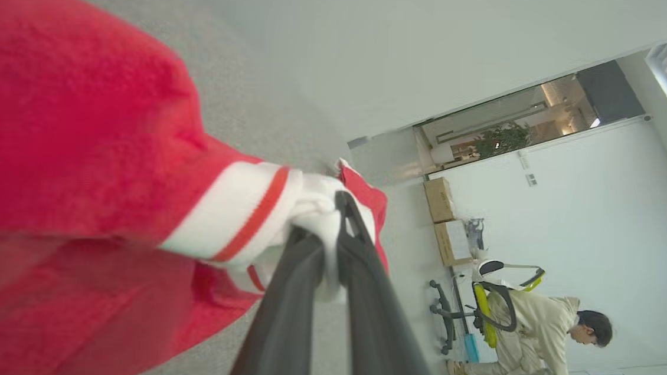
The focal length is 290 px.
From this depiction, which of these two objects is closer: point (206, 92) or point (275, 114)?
point (206, 92)

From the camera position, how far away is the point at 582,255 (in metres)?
2.626

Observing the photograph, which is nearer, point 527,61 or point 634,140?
point 527,61

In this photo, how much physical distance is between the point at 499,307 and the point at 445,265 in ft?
3.925

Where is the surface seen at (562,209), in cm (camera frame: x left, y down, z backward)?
(-219.9, 20.9, -278.6)

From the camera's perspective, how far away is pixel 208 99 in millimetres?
203

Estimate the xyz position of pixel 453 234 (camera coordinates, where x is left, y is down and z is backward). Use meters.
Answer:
(-1.258, 0.495, -3.054)

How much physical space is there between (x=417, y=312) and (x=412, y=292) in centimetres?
13.4

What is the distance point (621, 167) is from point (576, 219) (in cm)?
62.7

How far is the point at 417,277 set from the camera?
7.249 feet

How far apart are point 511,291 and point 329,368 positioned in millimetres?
2088

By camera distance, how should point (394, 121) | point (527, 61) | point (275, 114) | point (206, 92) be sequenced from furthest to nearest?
point (394, 121)
point (527, 61)
point (275, 114)
point (206, 92)

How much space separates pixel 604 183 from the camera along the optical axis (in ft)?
8.786

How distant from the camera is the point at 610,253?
254.2 centimetres

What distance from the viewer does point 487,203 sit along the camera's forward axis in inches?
121.45

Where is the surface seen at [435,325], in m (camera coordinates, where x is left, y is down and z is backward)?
(-0.796, 1.079, -2.257)

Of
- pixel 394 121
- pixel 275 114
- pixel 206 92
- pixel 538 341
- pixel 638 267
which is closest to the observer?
pixel 206 92

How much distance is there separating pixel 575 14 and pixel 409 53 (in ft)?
1.185

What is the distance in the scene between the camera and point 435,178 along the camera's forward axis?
10.694 ft

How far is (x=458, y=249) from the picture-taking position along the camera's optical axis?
301.2 cm

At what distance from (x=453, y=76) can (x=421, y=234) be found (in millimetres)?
2070

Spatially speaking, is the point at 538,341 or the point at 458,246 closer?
the point at 538,341

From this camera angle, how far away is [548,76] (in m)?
0.811
